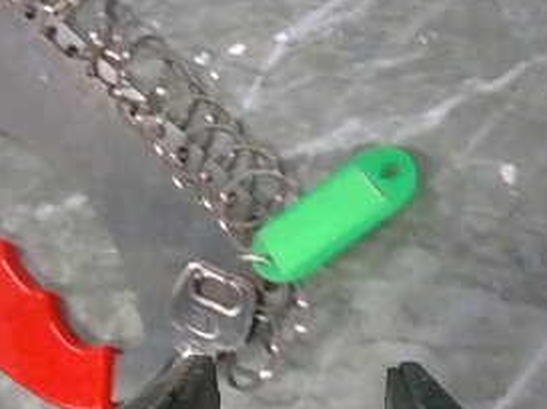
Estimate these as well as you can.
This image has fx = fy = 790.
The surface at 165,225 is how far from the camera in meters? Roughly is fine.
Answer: 0.23 metres
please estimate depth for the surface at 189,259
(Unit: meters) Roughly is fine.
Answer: 0.22 metres
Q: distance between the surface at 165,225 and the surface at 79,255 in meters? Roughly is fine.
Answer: 0.03 metres
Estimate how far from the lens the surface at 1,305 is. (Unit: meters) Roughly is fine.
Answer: 0.24 metres
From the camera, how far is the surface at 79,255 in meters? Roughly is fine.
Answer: 0.23 metres
